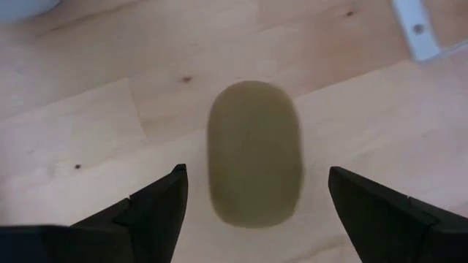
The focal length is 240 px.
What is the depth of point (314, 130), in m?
0.148
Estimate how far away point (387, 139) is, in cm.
14.9
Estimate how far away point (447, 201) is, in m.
0.146
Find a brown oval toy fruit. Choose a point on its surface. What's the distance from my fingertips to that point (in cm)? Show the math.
Where the fingertips would meet: pixel (257, 175), depth: about 11.0 cm
Brown oval toy fruit: pixel (254, 152), depth: about 14.5 cm
Ahead = object depth - fingertip depth = 14.5 - 11.0 = 3.5 cm
Right of the fingertips: about 0.1 cm
Down from the fingertips: about -0.8 cm
Straight-line distance = sqrt(ahead^2 + right^2 + down^2) = sqrt(3.5^2 + 0.1^2 + (-0.8)^2) = 3.6 cm
